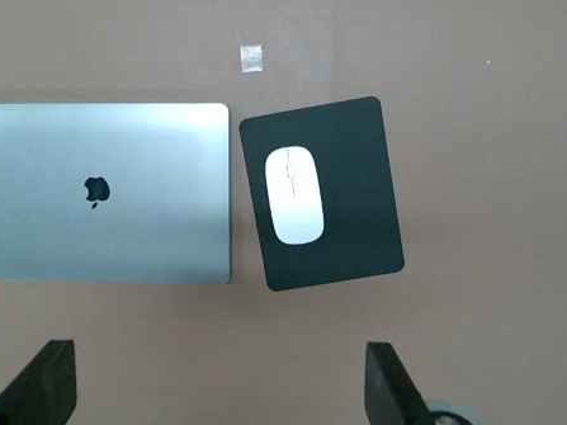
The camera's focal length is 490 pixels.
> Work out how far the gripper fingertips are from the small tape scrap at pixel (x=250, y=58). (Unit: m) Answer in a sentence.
The gap between the jaw tips and the small tape scrap at pixel (x=250, y=58) is about 0.431m.
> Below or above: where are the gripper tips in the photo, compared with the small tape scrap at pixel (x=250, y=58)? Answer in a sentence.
In the photo, the gripper tips are below the small tape scrap at pixel (x=250, y=58).
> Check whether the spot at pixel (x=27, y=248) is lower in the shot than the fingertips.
No.
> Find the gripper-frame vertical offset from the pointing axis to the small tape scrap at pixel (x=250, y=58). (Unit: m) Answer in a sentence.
The up/down move of the end effector in its own frame that lines it up with the small tape scrap at pixel (x=250, y=58) is 0.150m up.
